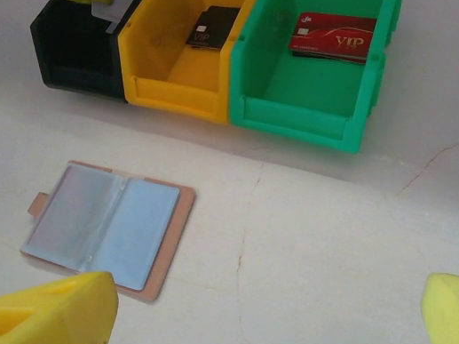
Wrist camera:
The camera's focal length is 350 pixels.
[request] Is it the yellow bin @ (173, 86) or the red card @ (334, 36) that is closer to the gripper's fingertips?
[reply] The yellow bin
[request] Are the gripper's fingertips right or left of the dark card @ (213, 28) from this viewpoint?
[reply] Right
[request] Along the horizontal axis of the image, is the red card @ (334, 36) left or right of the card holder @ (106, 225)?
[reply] Right
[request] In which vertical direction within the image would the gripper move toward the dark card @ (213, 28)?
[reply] Up
